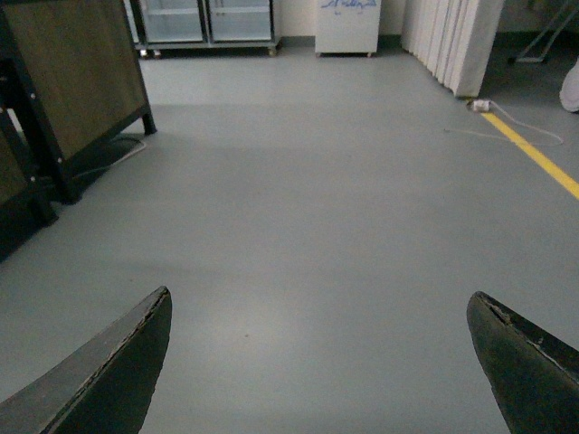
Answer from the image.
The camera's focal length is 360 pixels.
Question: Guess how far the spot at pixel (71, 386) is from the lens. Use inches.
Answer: 2.5

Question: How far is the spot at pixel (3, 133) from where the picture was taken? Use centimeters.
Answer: 94.1

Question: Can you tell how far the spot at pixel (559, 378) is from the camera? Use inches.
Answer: 2.7

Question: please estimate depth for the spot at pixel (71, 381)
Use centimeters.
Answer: 6.5

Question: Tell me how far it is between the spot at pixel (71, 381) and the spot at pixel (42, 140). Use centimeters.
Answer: 126.1

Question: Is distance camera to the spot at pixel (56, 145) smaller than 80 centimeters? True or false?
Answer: False

